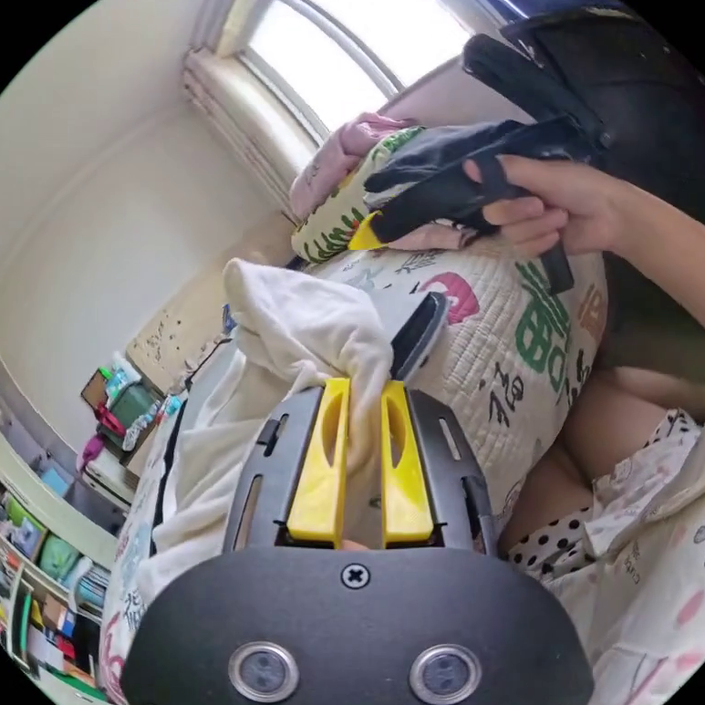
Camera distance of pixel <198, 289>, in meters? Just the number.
2.807
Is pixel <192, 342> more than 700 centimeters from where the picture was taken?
no
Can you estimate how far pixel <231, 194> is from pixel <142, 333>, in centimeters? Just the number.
213.3
